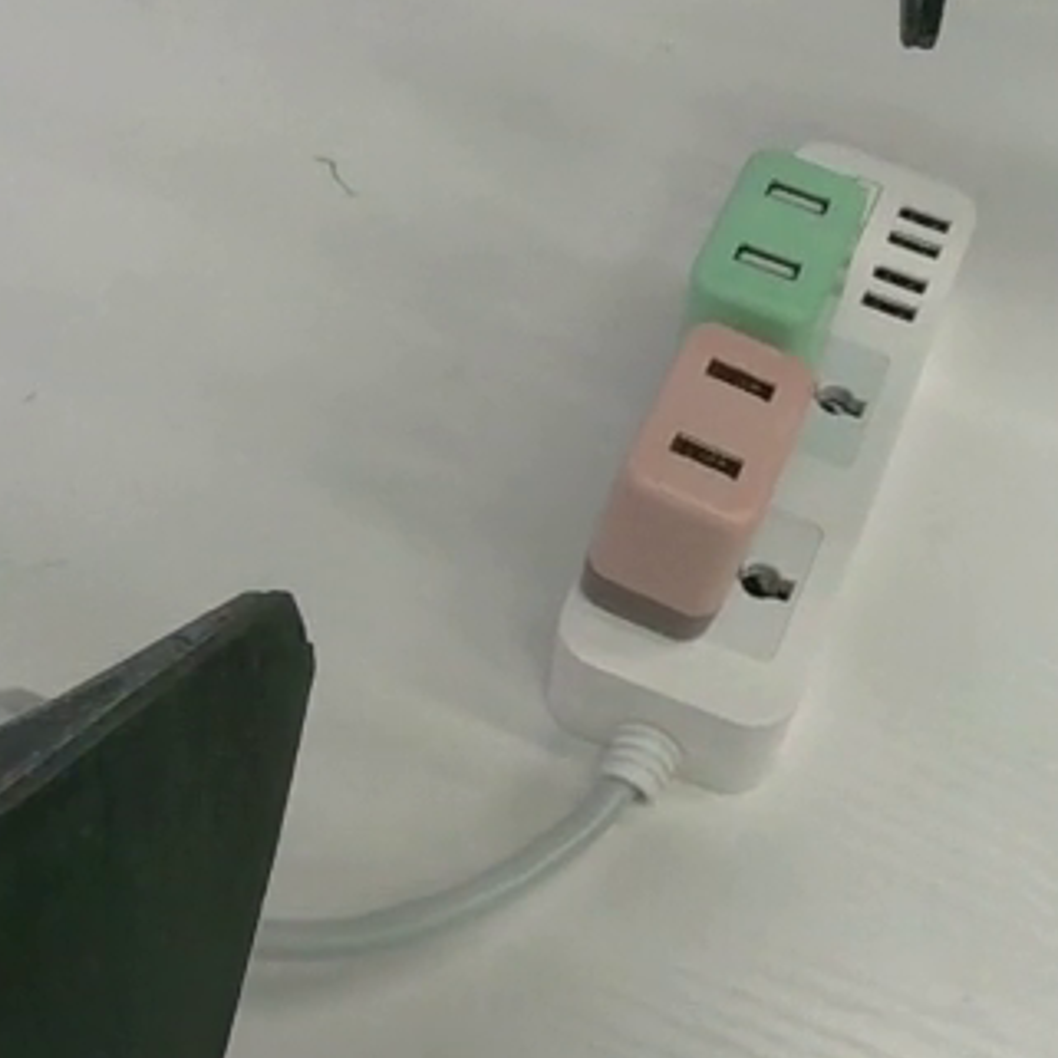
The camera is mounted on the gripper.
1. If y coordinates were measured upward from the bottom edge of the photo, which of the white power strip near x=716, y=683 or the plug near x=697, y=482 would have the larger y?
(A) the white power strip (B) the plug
B
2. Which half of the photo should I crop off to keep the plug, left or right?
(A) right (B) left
B
